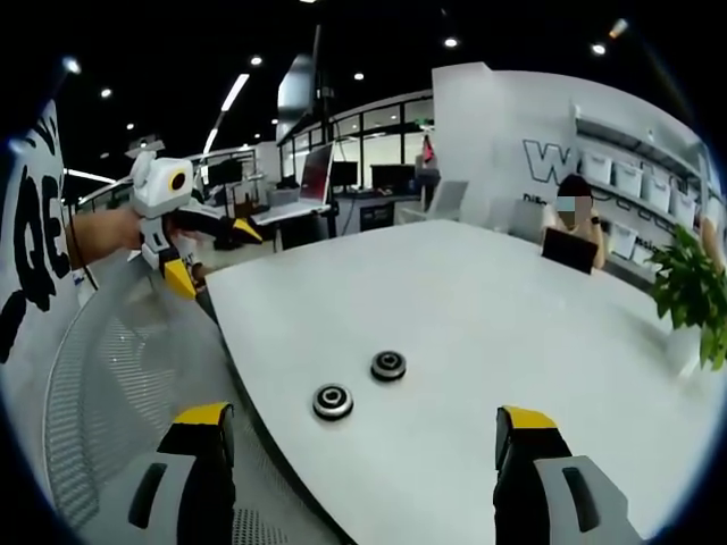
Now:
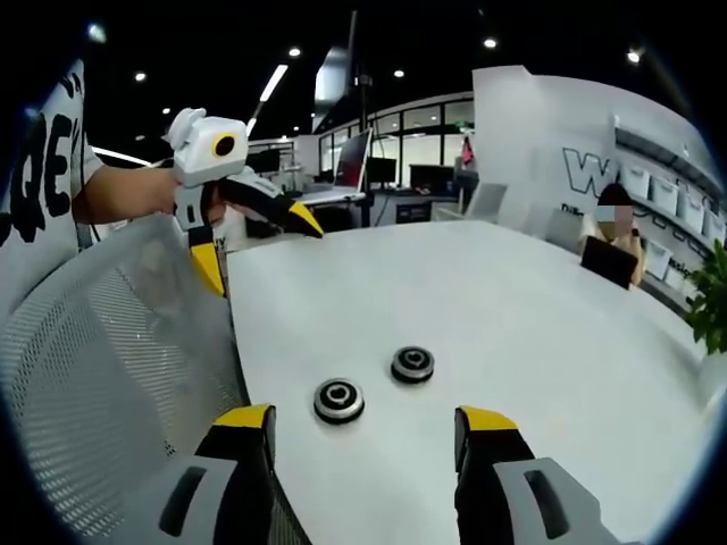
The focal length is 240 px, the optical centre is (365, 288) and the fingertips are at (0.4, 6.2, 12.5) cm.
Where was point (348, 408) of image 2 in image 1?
[340, 407]
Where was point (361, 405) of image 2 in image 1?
[351, 404]
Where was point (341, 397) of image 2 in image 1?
[334, 399]
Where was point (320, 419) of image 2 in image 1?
[319, 418]
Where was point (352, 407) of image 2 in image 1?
[344, 405]
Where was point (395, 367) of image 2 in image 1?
[374, 369]
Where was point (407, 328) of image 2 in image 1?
[380, 334]
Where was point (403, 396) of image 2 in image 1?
[384, 393]
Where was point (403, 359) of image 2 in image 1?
[380, 362]
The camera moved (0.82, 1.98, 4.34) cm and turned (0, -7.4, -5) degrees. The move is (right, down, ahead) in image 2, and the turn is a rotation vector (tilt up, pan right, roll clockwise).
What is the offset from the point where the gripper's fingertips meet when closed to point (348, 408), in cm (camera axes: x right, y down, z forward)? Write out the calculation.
Same point in image 1: (340, 407)
Lens distortion: too large to triangulate
Estimated depth ≈ 17.5 cm
Right of the camera ≈ -1.4 cm
Down from the camera ≈ 9.6 cm
Offset = (right, down, depth) - fingertips = (-1.4, 9.6, 17.5) - (0.4, 6.2, 12.5) = (-1.8, 3.4, 5.0) cm
Between the fingers? no
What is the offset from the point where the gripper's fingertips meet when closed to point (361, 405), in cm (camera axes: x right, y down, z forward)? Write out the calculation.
Same point in image 1: (351, 404)
Lens distortion: too large to triangulate
Estimated depth ≈ 18.3 cm
Right of the camera ≈ -0.3 cm
Down from the camera ≈ 9.7 cm
Offset = (right, down, depth) - fingertips = (-0.3, 9.7, 18.3) - (0.4, 6.2, 12.5) = (-0.7, 3.5, 5.8) cm
Between the fingers? no
